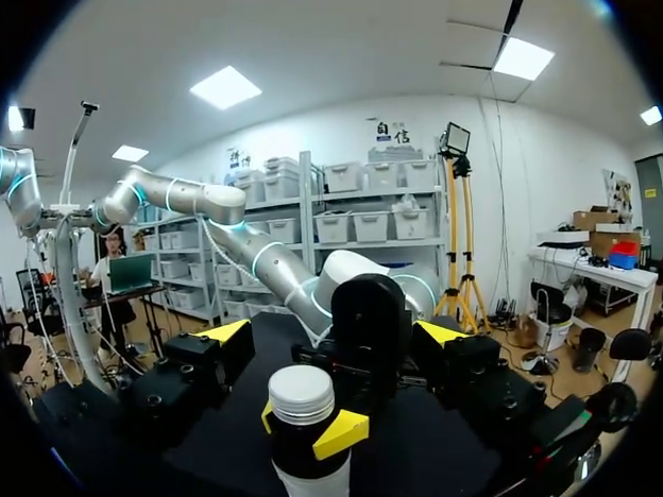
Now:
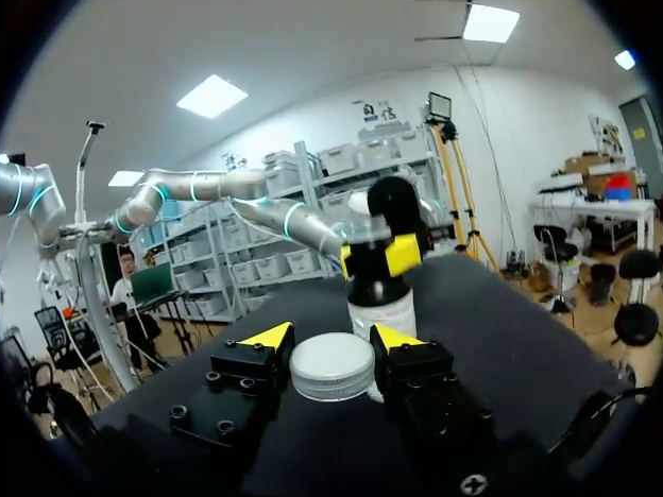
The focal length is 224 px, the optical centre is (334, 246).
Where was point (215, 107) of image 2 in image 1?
[227, 99]
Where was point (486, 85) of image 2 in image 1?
[507, 122]
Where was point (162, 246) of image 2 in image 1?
[153, 229]
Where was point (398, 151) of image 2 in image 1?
[406, 179]
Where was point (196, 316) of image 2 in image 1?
[174, 307]
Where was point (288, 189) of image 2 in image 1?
[285, 199]
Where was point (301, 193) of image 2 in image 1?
[298, 206]
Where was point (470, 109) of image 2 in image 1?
[487, 145]
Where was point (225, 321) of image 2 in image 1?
[202, 318]
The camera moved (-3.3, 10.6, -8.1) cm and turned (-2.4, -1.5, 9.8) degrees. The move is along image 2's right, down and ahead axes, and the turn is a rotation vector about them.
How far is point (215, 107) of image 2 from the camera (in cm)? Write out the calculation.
Same point in image 1: (227, 99)
Lens distortion: too large to triangulate
Depth by eye ≈ 190.7 cm
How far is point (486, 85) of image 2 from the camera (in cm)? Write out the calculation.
Same point in image 1: (507, 122)
Lens distortion: too large to triangulate
Depth by eye ≈ 167.5 cm
